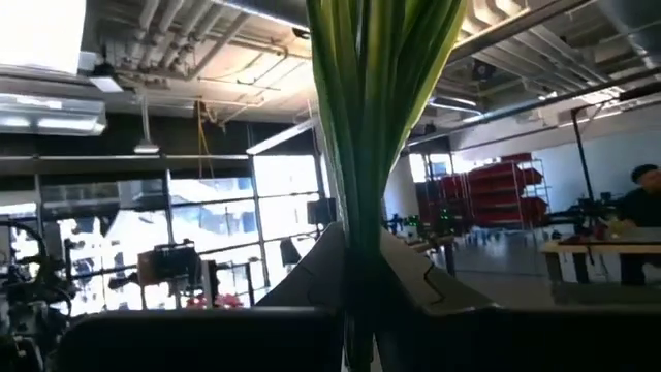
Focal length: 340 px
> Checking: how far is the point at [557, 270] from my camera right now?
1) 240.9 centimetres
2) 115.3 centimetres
1) 240.9 centimetres
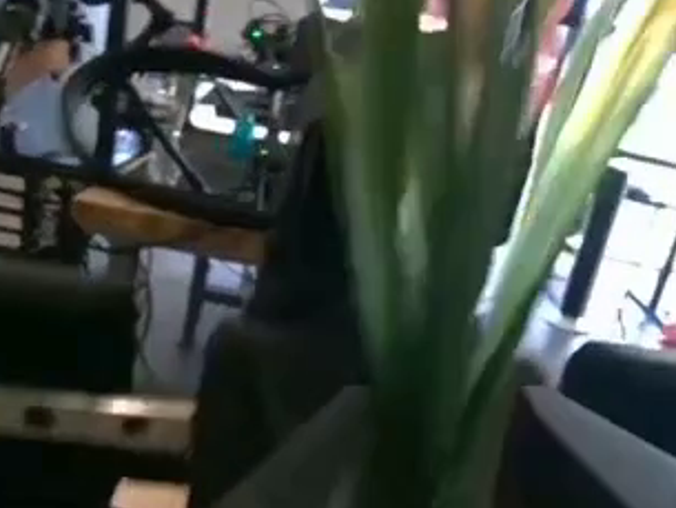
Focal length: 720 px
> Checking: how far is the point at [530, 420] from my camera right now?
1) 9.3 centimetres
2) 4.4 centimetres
1) 9.3 centimetres
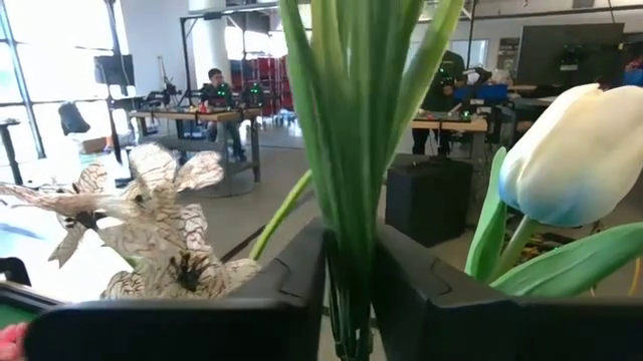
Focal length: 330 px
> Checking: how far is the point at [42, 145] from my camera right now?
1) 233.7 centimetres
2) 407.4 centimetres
2) 407.4 centimetres
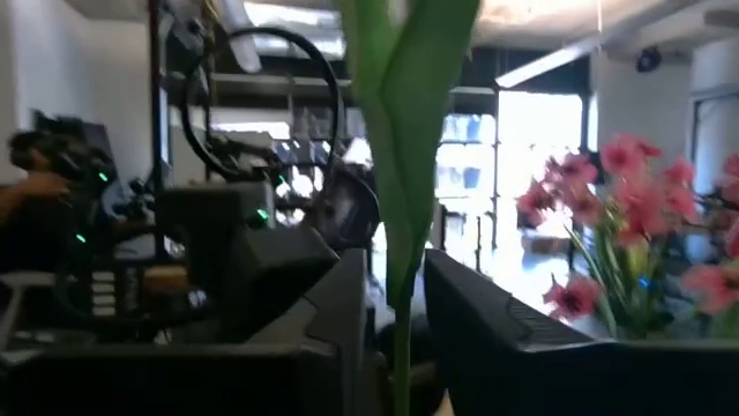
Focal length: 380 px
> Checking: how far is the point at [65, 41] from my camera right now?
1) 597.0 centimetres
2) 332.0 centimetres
2) 332.0 centimetres
